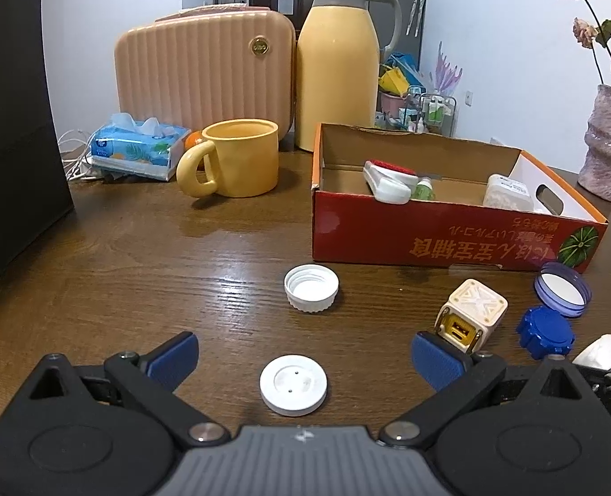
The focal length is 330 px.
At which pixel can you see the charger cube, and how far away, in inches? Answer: (x=473, y=312), 8.1 inches
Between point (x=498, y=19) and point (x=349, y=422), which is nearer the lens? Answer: I'd say point (x=349, y=422).
